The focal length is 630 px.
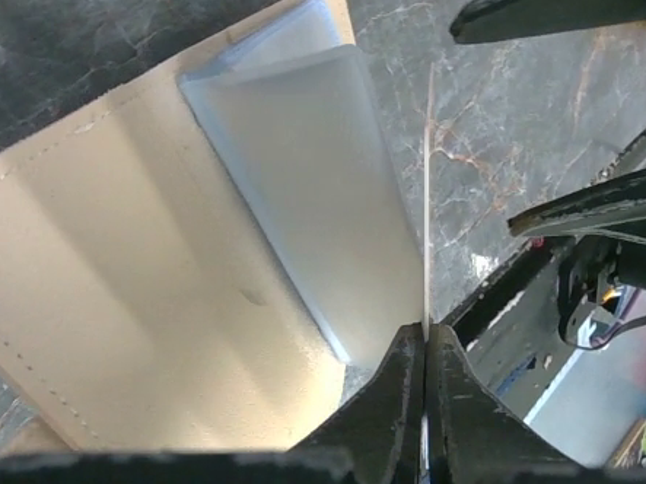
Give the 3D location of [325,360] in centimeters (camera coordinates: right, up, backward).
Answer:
(0.2, -5.0, -26.6)

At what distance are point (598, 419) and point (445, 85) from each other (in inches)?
18.63

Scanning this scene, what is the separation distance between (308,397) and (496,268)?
6.09 inches

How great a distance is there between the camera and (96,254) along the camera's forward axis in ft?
0.595

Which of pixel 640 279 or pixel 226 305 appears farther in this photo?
pixel 640 279

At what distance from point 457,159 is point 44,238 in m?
0.188

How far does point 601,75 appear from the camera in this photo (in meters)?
0.400

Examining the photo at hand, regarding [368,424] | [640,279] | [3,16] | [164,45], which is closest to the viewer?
[368,424]

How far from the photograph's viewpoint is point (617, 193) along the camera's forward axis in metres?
0.144

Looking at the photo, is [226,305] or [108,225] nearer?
[108,225]

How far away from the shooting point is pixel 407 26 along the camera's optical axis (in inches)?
9.79

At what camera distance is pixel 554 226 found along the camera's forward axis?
0.154 meters

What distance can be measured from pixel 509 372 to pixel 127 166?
30.4 cm

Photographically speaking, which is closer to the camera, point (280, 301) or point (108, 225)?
point (108, 225)

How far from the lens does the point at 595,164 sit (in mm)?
434

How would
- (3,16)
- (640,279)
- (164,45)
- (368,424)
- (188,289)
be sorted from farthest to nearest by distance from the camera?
(640,279), (188,289), (164,45), (3,16), (368,424)

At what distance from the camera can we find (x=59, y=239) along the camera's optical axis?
0.173 metres

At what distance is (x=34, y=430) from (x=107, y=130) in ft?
0.272

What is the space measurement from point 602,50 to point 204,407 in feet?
1.097

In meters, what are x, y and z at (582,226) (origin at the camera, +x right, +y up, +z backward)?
(0.068, 0.004, -0.158)

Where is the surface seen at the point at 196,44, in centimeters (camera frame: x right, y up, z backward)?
(-3.4, 5.5, -18.7)

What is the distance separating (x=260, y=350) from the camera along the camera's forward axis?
0.235 metres

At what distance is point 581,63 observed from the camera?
1.222 feet
